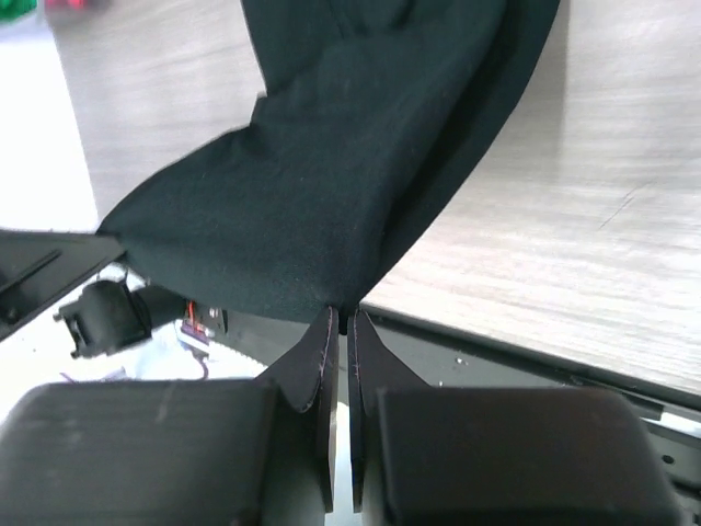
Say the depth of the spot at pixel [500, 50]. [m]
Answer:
0.253 m
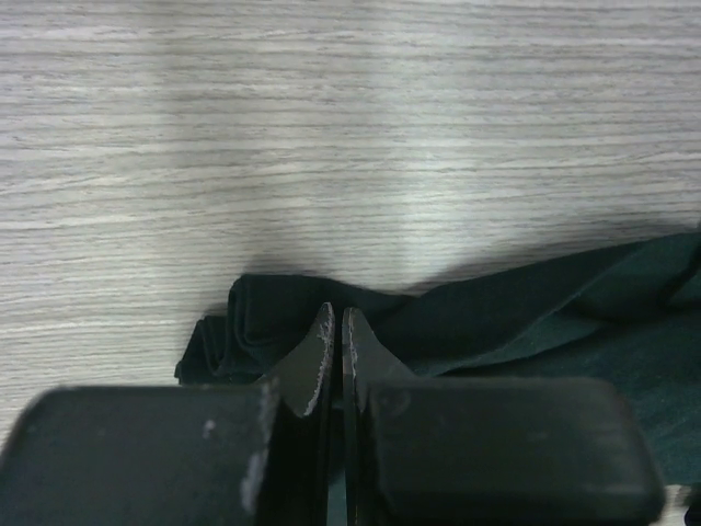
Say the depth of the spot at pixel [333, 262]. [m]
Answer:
0.147 m
